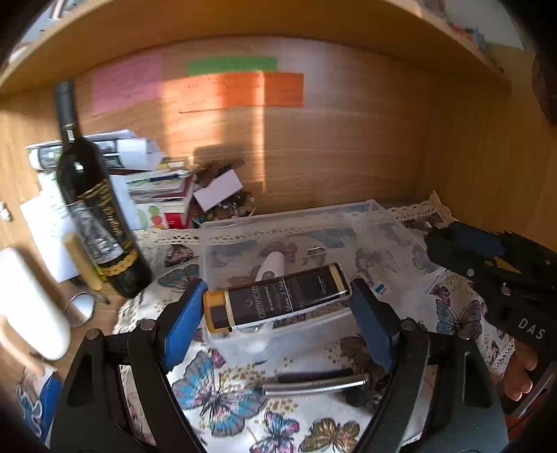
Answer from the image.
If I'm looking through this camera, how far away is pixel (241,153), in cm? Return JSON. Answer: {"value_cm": 35.3}
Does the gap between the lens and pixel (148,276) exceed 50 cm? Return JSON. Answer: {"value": false}
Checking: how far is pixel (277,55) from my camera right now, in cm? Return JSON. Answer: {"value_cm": 26.3}
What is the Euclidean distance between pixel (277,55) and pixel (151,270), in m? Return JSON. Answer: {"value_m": 0.386}
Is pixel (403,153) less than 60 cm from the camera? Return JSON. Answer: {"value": true}
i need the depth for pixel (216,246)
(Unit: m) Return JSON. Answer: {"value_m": 0.305}
